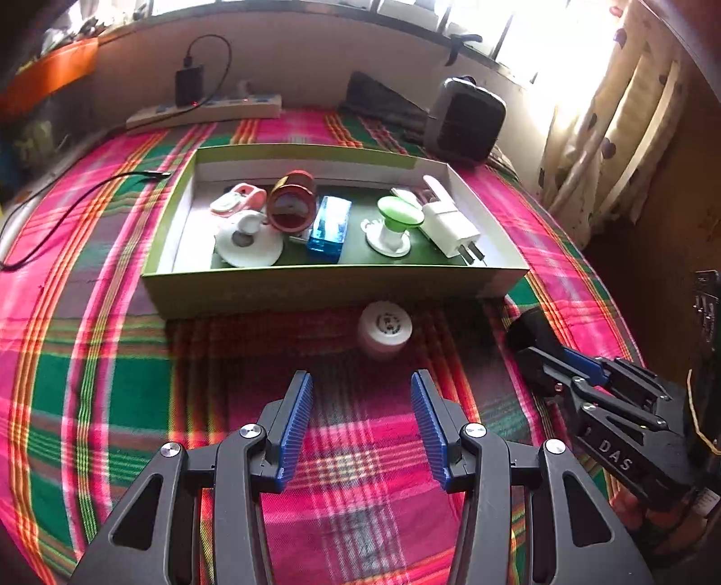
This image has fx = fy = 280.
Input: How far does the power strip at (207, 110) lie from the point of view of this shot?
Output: Approximately 28.7cm
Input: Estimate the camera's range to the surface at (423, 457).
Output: Approximately 11.8cm
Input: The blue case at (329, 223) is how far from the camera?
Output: Approximately 17.6cm
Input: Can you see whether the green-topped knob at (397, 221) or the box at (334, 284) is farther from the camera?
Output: The green-topped knob
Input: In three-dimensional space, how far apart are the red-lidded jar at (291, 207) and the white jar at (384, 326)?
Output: Approximately 8.9cm
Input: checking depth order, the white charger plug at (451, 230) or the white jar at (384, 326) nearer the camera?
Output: The white jar
